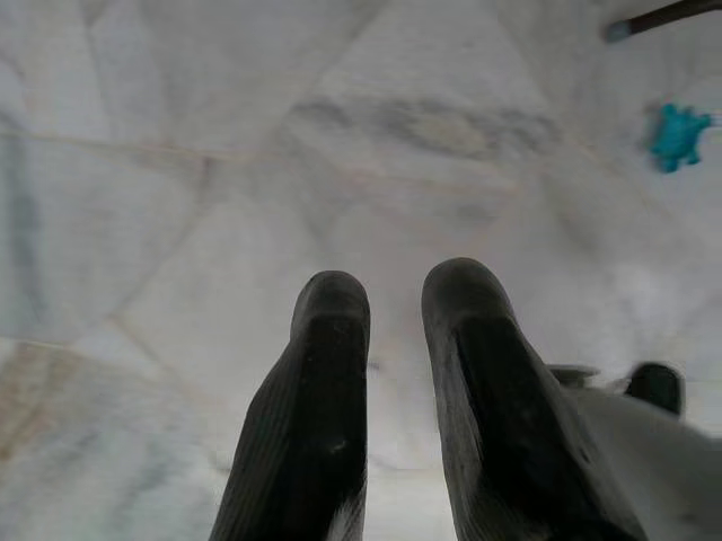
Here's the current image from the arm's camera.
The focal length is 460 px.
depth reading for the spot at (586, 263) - 0.64 metres
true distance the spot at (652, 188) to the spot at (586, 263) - 0.14 metres
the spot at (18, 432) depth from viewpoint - 0.67 metres
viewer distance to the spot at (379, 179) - 0.65 metres
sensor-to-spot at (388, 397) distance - 0.64 metres
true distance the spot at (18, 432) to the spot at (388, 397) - 0.55 metres
